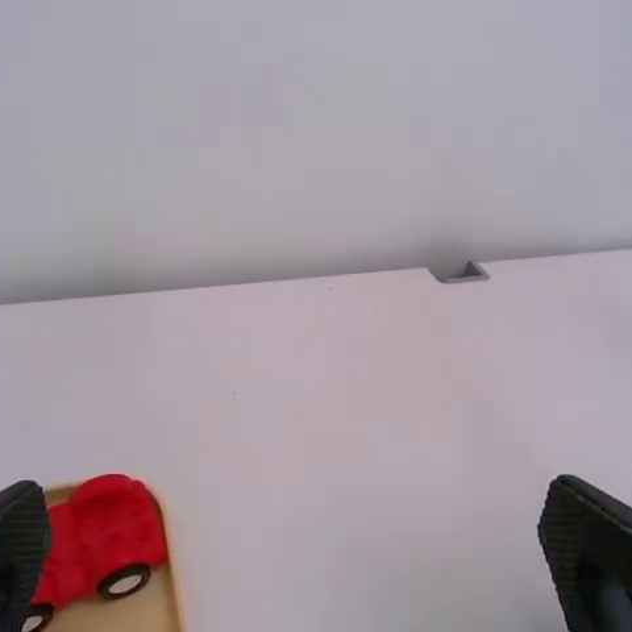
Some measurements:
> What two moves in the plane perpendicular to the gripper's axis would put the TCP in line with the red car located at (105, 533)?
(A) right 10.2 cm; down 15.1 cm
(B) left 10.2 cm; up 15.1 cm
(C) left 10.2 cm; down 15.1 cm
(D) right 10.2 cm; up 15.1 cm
C
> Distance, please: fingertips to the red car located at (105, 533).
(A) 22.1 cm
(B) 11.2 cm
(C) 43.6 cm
A
